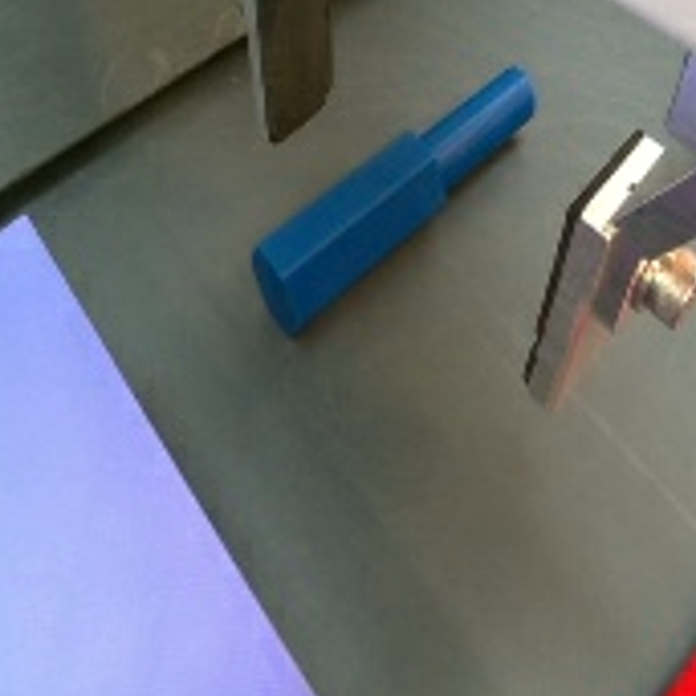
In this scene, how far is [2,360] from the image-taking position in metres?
0.113

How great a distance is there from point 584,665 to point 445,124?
0.395 ft

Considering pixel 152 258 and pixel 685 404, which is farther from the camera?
pixel 152 258

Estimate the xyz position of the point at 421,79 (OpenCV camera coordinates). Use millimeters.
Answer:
(27, -73, 230)

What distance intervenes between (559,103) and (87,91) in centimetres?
15.9

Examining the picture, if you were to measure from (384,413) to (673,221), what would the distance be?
0.089 m

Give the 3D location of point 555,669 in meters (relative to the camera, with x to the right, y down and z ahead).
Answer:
(0.046, 0.054, 0.140)

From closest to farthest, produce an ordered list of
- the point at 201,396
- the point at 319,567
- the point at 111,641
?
the point at 111,641
the point at 319,567
the point at 201,396

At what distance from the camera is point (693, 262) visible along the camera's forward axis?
10.6 centimetres

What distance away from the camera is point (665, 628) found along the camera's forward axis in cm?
14.3

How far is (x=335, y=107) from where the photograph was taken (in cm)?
22.4

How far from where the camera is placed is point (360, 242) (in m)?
0.176

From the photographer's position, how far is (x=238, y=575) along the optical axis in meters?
0.095

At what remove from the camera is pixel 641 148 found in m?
0.109

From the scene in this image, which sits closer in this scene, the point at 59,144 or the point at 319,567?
the point at 319,567

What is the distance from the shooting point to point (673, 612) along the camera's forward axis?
0.474 feet

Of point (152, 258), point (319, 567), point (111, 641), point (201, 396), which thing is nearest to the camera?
point (111, 641)

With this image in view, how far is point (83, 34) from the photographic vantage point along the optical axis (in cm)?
20.5

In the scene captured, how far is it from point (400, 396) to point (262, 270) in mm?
45

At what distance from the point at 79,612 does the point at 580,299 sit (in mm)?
89

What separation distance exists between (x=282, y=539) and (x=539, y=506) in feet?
0.208

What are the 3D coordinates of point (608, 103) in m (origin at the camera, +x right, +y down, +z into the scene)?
(0.093, -0.065, 0.223)
